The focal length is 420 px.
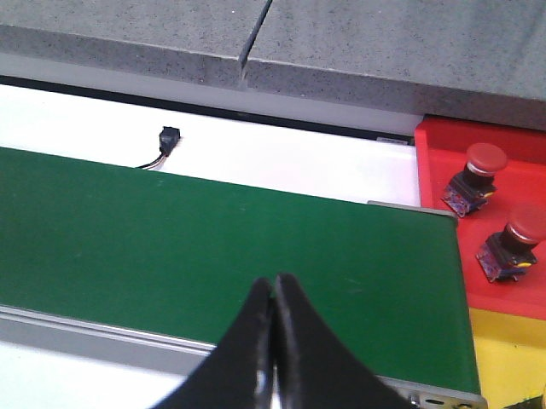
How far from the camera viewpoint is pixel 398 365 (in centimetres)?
27.8

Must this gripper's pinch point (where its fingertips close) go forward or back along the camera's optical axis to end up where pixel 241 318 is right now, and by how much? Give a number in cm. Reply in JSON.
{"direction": "back", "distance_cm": 2.6}

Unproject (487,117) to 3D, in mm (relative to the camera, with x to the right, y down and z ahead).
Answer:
(242, -87, 473)

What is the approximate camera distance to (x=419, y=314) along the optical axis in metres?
0.303

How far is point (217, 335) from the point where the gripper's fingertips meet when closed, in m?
0.187

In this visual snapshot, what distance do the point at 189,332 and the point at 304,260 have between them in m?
0.101

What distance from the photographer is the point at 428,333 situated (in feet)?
0.965

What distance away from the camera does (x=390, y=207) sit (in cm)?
36.7

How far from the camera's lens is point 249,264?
0.325m

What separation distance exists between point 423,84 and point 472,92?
51 millimetres

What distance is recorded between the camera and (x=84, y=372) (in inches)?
13.13

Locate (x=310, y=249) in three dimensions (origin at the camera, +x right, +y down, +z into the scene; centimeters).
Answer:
(3.2, 4.4, 33.6)

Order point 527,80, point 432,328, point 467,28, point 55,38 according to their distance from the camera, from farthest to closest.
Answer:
1. point 467,28
2. point 55,38
3. point 527,80
4. point 432,328

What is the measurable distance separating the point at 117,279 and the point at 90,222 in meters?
0.062

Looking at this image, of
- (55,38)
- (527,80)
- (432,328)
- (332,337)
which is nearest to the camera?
(332,337)

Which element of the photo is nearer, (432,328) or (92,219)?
(432,328)

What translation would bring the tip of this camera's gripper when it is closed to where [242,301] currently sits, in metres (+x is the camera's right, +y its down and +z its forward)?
(-0.023, 0.045, 0.188)

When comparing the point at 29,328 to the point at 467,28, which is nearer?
the point at 29,328

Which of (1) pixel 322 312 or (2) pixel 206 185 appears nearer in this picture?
(1) pixel 322 312

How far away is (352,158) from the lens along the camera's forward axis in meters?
0.512

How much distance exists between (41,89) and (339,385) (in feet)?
2.090

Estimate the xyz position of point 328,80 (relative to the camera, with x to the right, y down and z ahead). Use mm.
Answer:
(65, -129, 475)

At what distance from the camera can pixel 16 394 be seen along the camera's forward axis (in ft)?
1.050

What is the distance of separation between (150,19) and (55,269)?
34.6cm

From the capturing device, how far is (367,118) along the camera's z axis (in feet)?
1.709

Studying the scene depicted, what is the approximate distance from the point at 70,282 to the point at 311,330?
27.5cm

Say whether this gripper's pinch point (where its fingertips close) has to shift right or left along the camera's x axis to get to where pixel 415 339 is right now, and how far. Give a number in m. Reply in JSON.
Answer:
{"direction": "right", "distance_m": 0.096}
